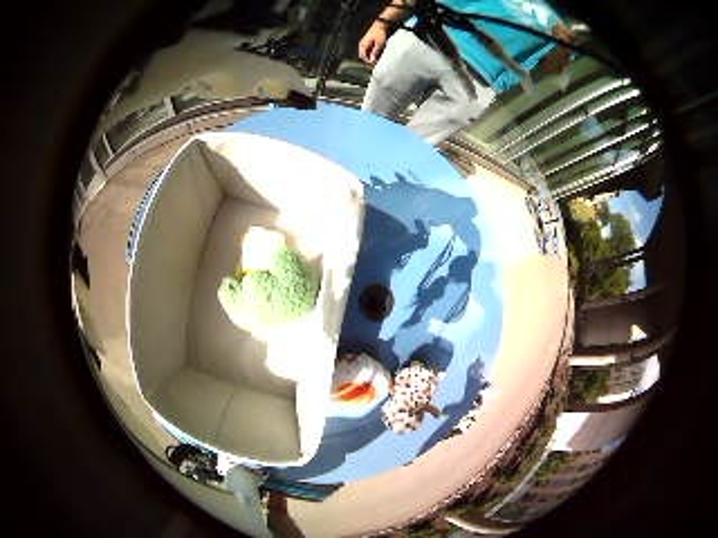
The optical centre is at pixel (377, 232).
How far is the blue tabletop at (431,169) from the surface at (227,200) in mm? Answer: about 526 millimetres
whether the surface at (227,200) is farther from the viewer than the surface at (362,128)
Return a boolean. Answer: false
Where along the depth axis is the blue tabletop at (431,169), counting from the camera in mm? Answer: about 477 millimetres
